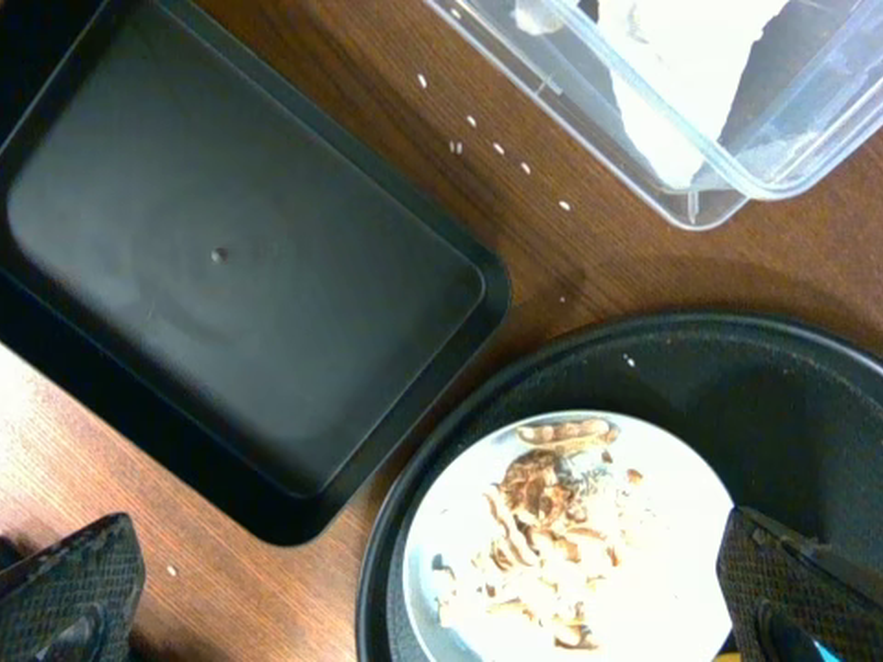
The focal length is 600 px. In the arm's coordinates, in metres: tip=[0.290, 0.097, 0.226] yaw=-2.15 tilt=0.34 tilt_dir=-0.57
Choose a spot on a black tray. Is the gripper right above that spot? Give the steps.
Black tray: at (137, 208)
Spot straight below the gripper: (435, 345)
Gap right in the image ≈ -0.162 m
Gap up in the image ≈ 0.073 m
Image right, in the arm's axes = (cos(yaw), sin(yaw)) = (cos(-2.15), sin(-2.15)) = (-0.547, -0.837)
Image up, in the arm's axes = (-sin(yaw), cos(yaw)) = (0.837, -0.547)
Move = gap right * image right + gap up * image up = -0.162 * (-0.547, -0.837) + 0.073 * (0.837, -0.547) = (0.150, 0.096) m
New position = tip + move = (0.290, 0.097) + (0.150, 0.096) = (0.440, 0.193) m
Distance to move = sqrt(0.150^2 + 0.096^2) = 0.178 m
Lined up (within 0.02 m)? 0.178 >= 0.02, so no
